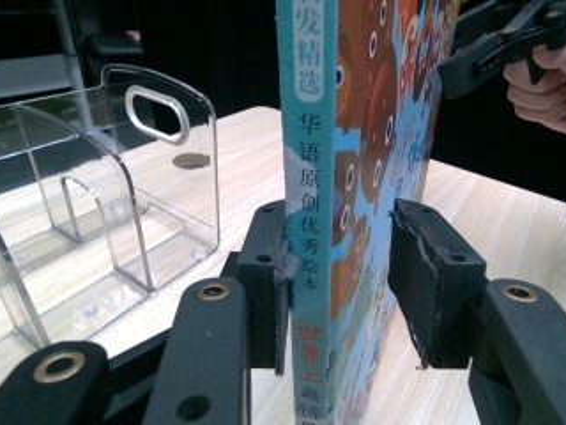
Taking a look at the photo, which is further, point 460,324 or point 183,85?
point 183,85

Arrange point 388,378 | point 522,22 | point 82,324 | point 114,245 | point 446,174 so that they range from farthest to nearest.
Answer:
point 446,174
point 114,245
point 82,324
point 388,378
point 522,22

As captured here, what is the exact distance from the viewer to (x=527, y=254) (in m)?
0.394

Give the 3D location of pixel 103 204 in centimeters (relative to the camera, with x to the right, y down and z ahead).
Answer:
(-13.5, -0.6, 29.9)

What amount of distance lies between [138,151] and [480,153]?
1.006 metres

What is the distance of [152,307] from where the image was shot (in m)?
0.312

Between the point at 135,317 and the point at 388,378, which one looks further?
the point at 135,317

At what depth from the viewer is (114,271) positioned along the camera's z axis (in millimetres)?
340

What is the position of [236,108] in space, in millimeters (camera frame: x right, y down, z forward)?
(-205, -462, 1734)

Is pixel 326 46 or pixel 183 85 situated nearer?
pixel 326 46

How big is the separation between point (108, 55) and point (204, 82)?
0.700 m

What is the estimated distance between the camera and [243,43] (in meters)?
1.600

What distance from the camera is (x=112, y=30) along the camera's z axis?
2.308m

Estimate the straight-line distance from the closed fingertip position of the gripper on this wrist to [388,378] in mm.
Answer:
196

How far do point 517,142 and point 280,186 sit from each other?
0.853m

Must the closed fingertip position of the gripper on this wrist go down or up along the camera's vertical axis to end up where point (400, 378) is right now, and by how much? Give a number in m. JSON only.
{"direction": "down", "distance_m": 0.110}

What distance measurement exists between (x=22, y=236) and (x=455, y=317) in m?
0.408

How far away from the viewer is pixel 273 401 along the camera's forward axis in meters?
0.249

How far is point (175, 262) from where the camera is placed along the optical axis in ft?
1.157

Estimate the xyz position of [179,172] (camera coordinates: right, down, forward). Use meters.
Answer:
(-0.094, -0.036, 0.358)

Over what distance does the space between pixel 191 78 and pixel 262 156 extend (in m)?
1.240

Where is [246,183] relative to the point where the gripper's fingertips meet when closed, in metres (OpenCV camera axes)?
(-0.061, -0.044, 0.370)

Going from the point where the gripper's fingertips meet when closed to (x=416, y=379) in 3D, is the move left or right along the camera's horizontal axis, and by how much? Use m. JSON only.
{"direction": "right", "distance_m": 0.078}

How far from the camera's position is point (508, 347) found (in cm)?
5.6

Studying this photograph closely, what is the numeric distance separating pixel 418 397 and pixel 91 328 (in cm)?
23.8

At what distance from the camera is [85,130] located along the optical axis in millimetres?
369

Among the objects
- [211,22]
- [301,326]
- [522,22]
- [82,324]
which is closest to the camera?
[301,326]
